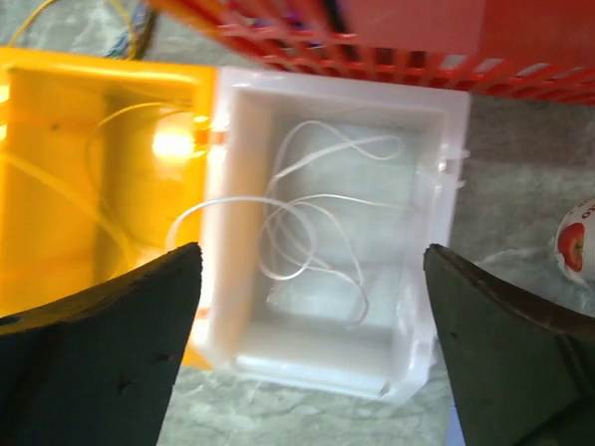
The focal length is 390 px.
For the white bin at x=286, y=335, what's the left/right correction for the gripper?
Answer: 0.8 inches to the left
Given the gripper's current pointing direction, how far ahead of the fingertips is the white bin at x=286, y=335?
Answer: approximately 0.7 inches
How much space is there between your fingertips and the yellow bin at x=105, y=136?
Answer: approximately 8.1 inches
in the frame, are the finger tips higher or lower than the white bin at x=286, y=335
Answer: higher
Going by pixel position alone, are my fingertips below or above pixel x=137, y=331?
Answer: above
